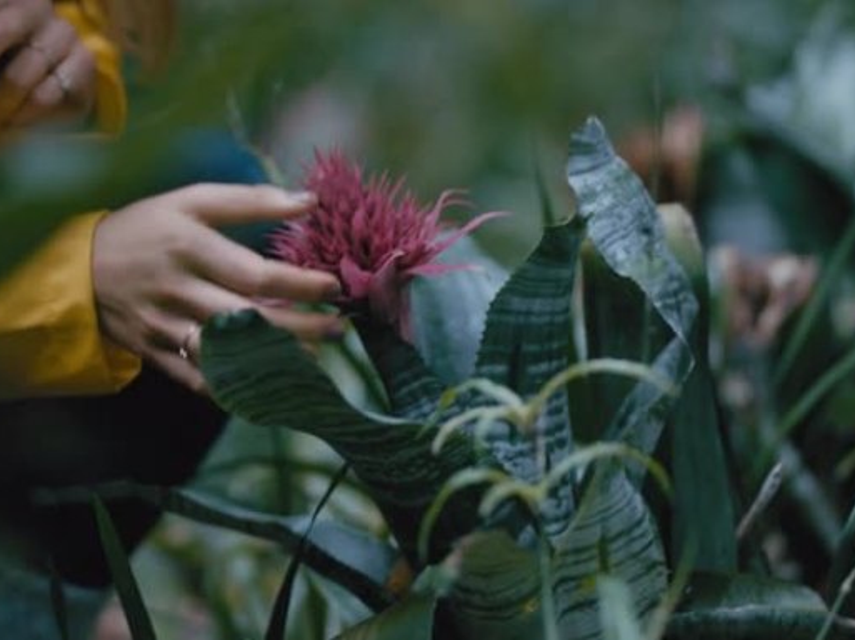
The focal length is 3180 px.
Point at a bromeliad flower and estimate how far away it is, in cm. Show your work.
Position in the image: (370, 237)
Edge pixels: (305, 185), (465, 267)
Size in the image = √((465 - 305)² + (267 - 185)²) = 180 px
Actual size ≈ 12.0 cm
Depth = focal length × actual size / size in the image = 3180 × 12.0 / 180 = 212.0 cm
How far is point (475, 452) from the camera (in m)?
2.124
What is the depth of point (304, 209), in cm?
213.3
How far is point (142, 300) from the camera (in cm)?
216.6
